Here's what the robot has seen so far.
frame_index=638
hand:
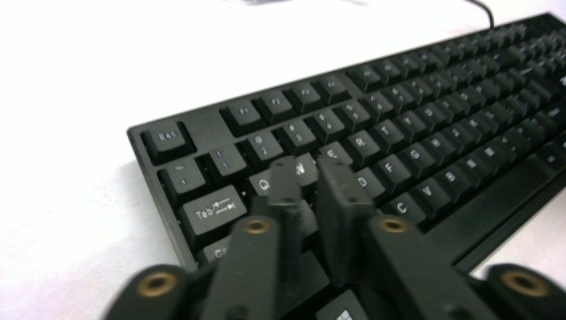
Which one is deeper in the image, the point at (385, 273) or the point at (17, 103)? point at (17, 103)
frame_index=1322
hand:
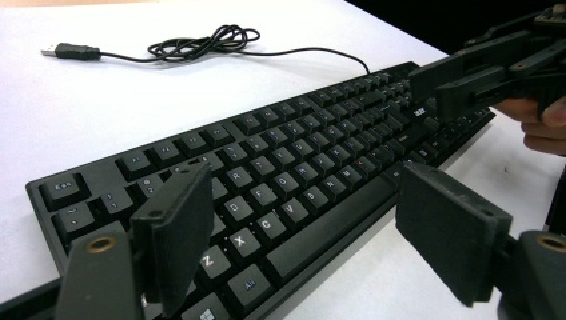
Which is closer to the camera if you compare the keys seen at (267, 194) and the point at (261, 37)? keys seen at (267, 194)
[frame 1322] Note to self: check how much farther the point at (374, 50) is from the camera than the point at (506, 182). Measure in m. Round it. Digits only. 0.17
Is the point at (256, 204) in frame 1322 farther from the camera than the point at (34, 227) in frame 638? Yes.
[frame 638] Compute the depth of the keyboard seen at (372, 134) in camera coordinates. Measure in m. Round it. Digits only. 0.16
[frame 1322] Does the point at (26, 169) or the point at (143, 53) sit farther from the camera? point at (143, 53)
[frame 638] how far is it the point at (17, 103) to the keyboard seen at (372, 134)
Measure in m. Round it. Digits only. 0.19
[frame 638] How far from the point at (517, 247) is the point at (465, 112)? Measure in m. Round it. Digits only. 0.08
